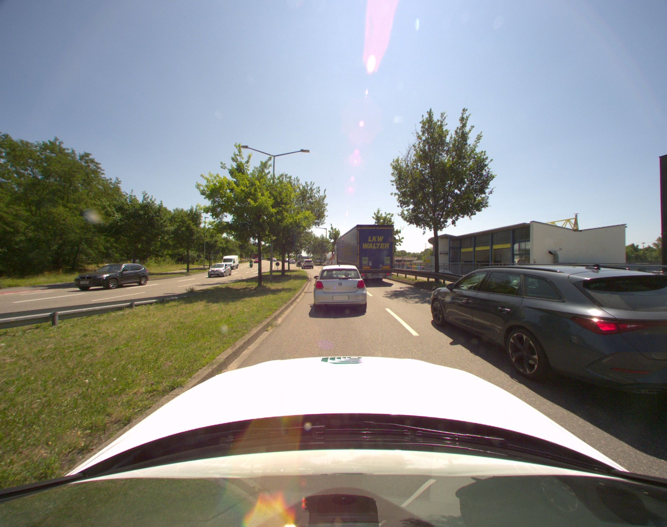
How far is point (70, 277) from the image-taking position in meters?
22.6

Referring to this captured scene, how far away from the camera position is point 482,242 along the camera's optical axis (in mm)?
32197

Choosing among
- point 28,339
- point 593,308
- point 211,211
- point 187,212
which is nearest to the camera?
point 593,308

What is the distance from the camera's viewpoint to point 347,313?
24.8 feet

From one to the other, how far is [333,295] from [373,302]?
8.22ft

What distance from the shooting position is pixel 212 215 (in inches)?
504

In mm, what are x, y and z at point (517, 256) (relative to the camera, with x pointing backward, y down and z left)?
(-26818, -626, -19270)

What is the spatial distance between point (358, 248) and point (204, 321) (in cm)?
1206

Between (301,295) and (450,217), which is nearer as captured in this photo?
(301,295)

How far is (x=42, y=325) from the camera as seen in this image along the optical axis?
18.9ft

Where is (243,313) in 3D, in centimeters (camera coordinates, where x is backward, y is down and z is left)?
(-689, 140, 263)

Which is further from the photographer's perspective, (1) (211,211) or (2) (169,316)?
(1) (211,211)

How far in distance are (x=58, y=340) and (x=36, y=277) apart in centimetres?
2975

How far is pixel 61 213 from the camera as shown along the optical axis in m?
23.7

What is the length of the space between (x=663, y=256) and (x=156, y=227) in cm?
3616

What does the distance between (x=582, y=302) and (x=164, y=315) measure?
8.77 metres

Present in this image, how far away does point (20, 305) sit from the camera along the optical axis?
10111 millimetres

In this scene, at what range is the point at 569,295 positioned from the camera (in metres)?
2.84

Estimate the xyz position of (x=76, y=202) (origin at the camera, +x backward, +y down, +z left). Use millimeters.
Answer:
(-27183, -6416, 28475)

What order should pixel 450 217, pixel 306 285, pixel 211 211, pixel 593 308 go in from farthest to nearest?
pixel 306 285 → pixel 450 217 → pixel 211 211 → pixel 593 308

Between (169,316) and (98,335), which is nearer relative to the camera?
(98,335)

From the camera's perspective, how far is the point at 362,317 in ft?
22.8

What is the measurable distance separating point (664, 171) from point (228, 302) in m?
21.6
